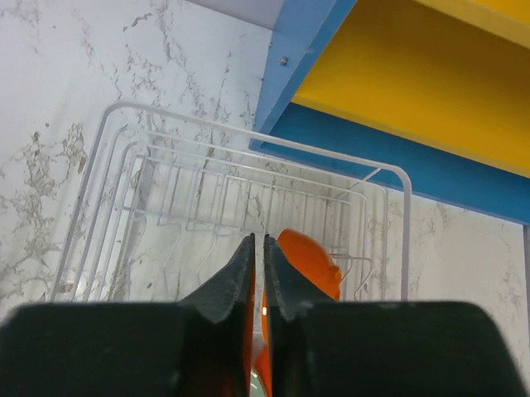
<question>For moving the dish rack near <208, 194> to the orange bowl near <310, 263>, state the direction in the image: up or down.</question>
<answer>down</answer>
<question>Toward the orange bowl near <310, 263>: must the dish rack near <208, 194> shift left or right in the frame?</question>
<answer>right</answer>
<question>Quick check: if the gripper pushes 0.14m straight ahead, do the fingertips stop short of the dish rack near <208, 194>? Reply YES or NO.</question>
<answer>YES</answer>
